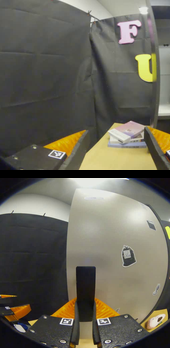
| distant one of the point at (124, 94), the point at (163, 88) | The point at (124, 94) |
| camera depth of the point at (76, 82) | 1084 mm |
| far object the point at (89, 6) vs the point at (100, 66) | The point at (89, 6) |
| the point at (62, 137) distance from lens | 929 mm |
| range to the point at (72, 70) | 1052 mm |
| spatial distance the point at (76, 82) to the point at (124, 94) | 509 mm |
